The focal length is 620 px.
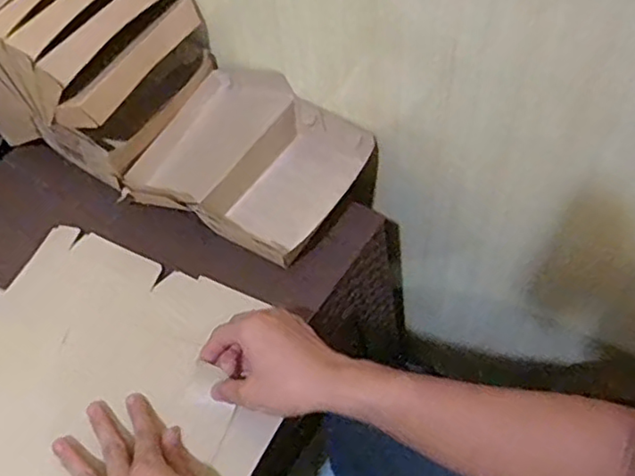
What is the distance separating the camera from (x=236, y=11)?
66.4 cm

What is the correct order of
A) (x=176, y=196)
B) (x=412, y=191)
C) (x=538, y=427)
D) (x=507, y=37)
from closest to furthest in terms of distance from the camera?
1. (x=538, y=427)
2. (x=507, y=37)
3. (x=176, y=196)
4. (x=412, y=191)

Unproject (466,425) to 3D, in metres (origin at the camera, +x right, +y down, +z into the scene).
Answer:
(0.112, 0.140, 0.455)

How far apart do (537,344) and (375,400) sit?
40.0cm

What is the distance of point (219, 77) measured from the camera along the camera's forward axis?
2.442 feet

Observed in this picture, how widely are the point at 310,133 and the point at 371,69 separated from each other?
0.129 meters

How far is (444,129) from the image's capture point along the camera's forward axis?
60.7 centimetres

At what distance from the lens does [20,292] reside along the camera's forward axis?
2.165 ft

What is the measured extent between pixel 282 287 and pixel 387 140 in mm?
197

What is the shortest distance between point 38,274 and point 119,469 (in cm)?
25.6

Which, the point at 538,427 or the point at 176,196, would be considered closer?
the point at 538,427

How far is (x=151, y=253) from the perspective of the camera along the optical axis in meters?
0.664

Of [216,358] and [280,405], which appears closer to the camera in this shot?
[280,405]

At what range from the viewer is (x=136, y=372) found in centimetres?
59.7

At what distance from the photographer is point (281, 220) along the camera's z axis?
2.237ft

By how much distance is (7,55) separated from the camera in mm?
609

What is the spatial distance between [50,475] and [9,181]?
363mm

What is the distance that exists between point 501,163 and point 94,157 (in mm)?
431

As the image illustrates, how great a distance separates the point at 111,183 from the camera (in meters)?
0.700

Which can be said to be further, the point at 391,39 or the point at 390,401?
the point at 391,39

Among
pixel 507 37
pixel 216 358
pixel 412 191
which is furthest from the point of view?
pixel 412 191

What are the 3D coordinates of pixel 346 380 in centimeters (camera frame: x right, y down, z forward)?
(2.3, 11.2, 48.2)

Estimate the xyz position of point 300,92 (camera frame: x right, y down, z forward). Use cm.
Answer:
(-1.9, -16.5, 70.0)
